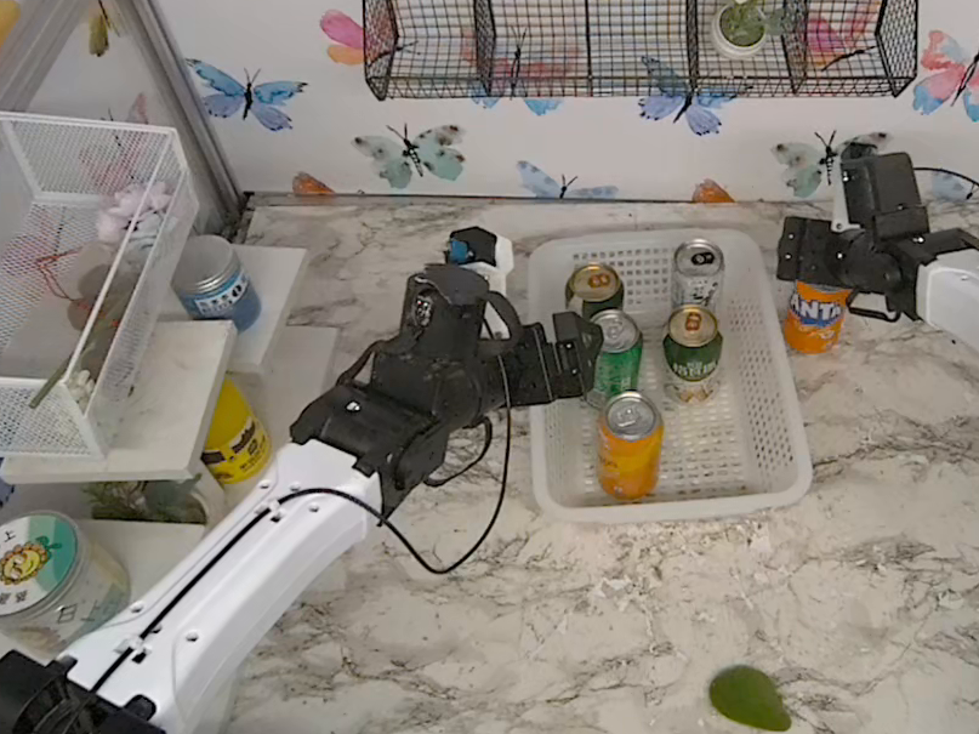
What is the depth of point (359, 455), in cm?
55.4
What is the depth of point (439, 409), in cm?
61.1
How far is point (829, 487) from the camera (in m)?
0.970
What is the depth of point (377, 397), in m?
0.626
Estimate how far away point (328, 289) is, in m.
1.145
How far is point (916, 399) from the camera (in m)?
1.039
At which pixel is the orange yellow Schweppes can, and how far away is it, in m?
(631, 426), 0.886 m
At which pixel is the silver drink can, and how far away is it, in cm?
(698, 263), 97.5 cm
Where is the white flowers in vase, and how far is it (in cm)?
(740, 27), 97.6 cm
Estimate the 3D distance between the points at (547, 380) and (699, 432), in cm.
33.9
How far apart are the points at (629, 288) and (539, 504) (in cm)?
26.7
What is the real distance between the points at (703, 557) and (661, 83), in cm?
55.4
